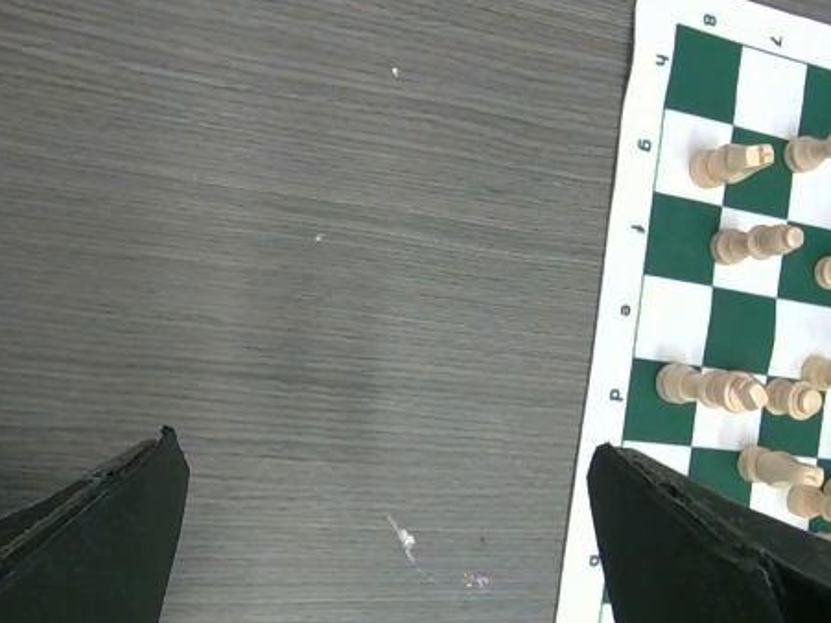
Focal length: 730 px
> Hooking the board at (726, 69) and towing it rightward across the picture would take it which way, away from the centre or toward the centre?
away from the centre
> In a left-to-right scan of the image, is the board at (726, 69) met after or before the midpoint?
after
